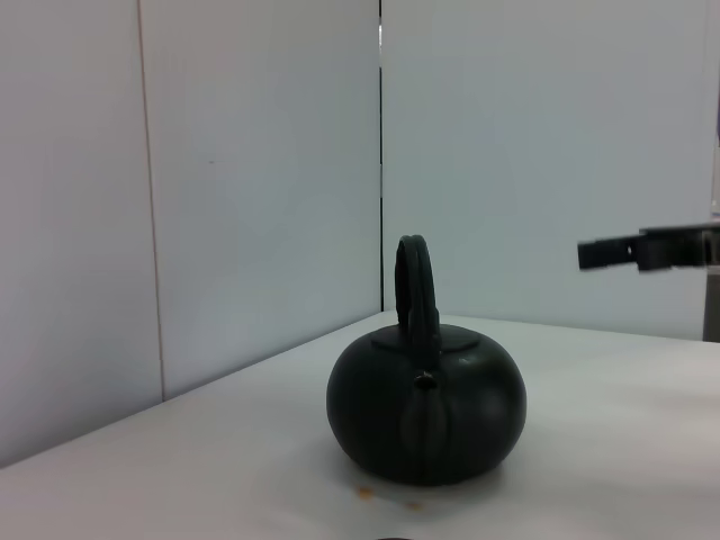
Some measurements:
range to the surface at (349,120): 84.6 centimeters
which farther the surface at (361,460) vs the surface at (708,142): the surface at (708,142)
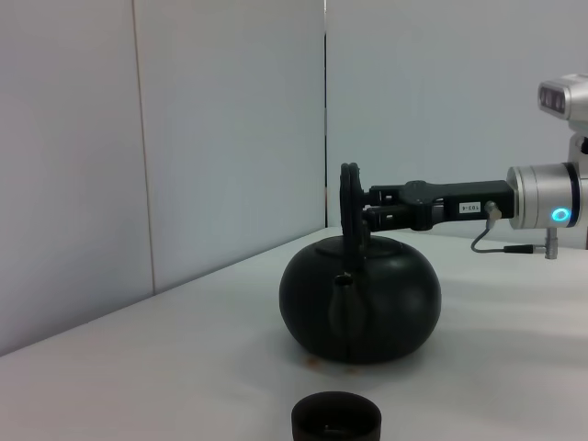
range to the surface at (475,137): 82.5 centimeters
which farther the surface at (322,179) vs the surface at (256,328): the surface at (322,179)
